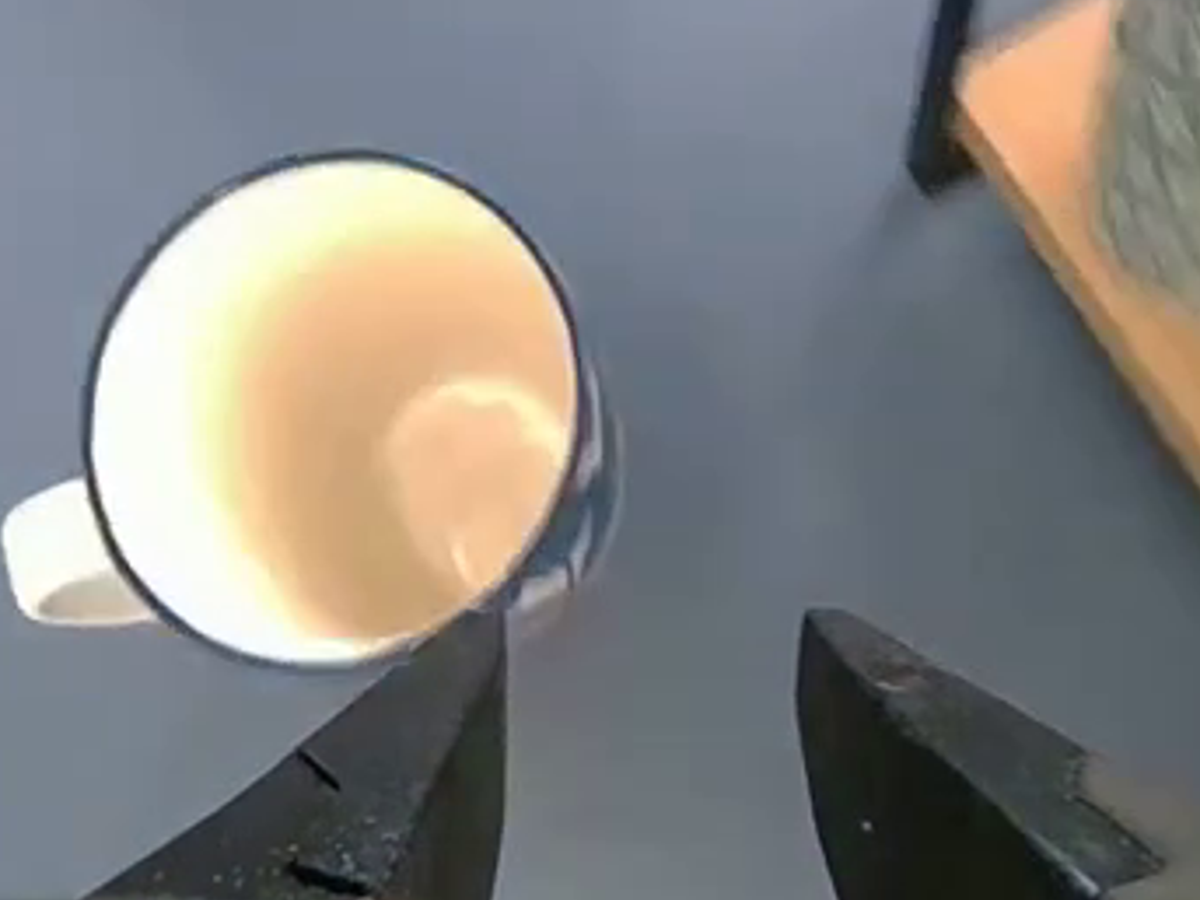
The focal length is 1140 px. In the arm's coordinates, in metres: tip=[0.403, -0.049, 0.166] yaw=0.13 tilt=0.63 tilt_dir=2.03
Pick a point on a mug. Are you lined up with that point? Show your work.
Mug: at (292, 432)
Spot straight below the gripper: (783, 725)
Error right in the picture ≈ -0.089 m
Error up in the picture ≈ 0.055 m
Picture right, in the arm's axes = (cos(yaw), sin(yaw)) = (cos(0.13), sin(0.13)) = (0.992, 0.130)
Picture up, in the arm's axes = (-sin(yaw), cos(yaw)) = (-0.130, 0.992)
Move = error right · picture right + error up · picture up = -0.089 · (0.992, 0.130) + 0.055 · (-0.130, 0.992) = (-0.095, 0.043) m
Goal = tip + move = (0.403, -0.049) + (-0.095, 0.043) = (0.308, -0.006) m
Distance to move = √((-0.095)² + 0.043²) = 0.104 m
Lined up (within 0.02 m)? 0.104 ≥ 0.02, so no
